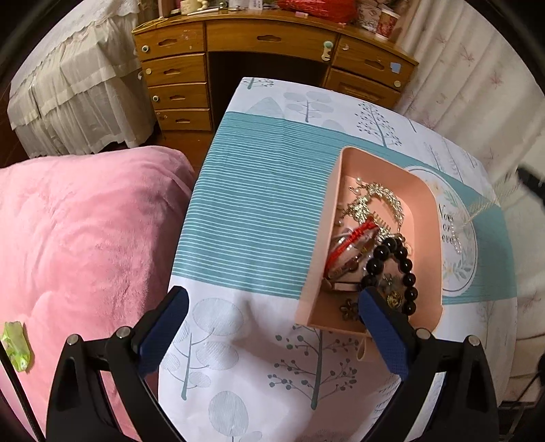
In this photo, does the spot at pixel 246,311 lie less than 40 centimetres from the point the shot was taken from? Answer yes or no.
Yes

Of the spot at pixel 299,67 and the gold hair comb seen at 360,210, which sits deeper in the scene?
spot at pixel 299,67

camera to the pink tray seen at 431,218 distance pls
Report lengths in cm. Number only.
18.5

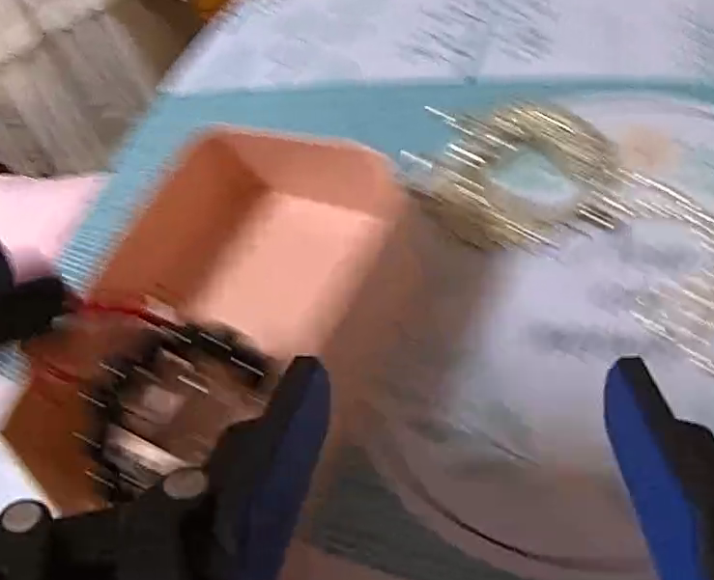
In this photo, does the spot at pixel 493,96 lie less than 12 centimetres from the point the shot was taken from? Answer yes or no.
No

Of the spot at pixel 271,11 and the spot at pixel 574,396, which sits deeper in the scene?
spot at pixel 271,11

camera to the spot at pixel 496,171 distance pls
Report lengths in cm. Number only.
24.5

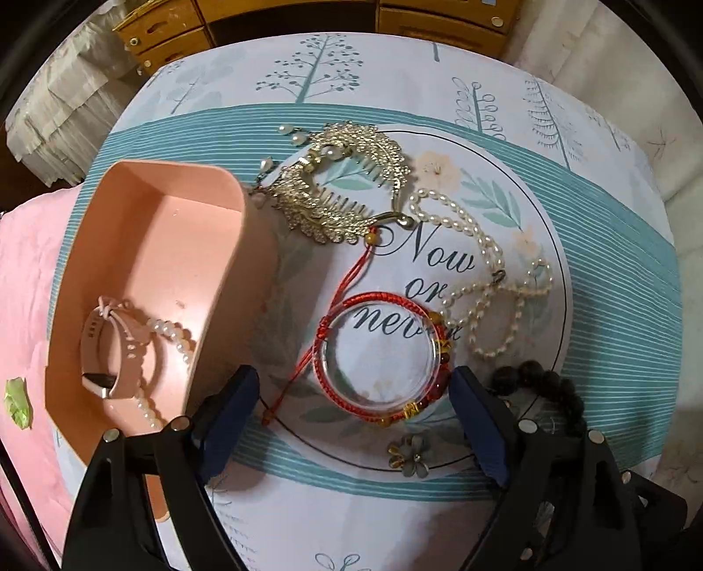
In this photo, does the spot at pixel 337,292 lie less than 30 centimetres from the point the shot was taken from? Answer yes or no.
Yes

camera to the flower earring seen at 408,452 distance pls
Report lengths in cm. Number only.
11.6

